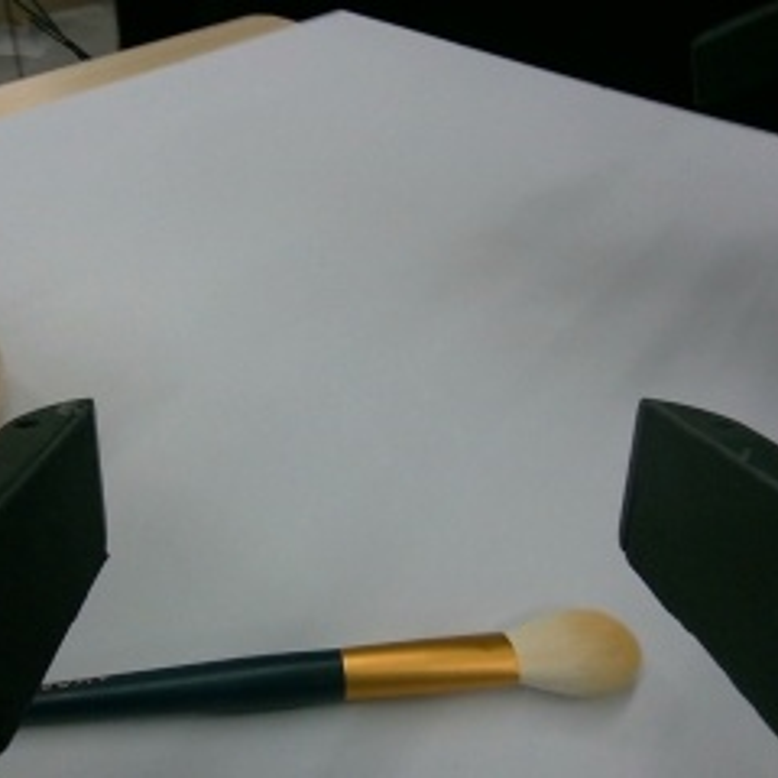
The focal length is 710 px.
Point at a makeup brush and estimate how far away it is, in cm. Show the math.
Pixel: (568, 656)
Opposite edges: (112, 676), (640, 650)
Size in the image = sqrt((640 - 112)^2 + (676 - 650)^2) = 529 px
Real size: about 13.9 cm
Depth = focal length * real size / size in the image = 710 * 13.9 / 529 = 18.7 cm
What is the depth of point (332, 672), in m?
0.18
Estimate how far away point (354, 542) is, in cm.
22.3
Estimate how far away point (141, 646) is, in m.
0.19
